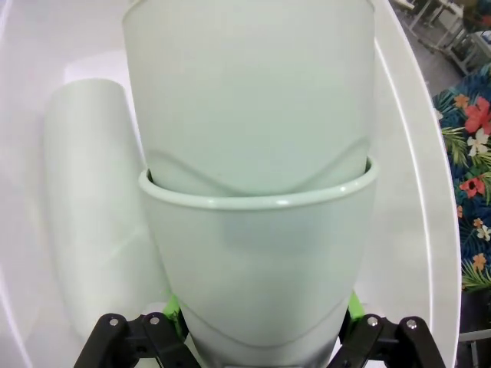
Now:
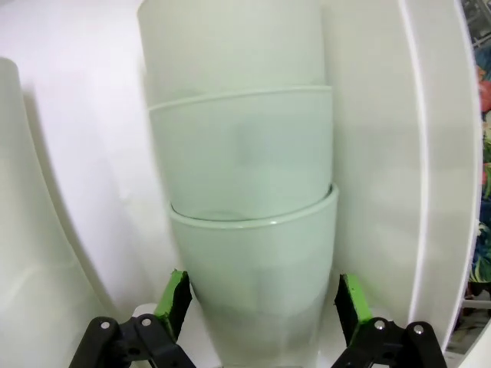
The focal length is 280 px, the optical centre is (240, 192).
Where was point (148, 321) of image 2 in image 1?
on the gripper
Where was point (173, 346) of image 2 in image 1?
on the gripper
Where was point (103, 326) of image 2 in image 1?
on the gripper
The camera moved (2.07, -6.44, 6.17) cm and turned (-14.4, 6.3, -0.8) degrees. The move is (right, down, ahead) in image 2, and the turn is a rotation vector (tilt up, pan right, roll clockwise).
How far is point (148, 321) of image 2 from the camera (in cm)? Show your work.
Same point in image 1: it moves with the camera, so can't triangulate
Estimated depth ~ 8.9 cm
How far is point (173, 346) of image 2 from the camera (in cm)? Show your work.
Same point in image 1: it moves with the camera, so can't triangulate
Estimated depth ~ 7.8 cm
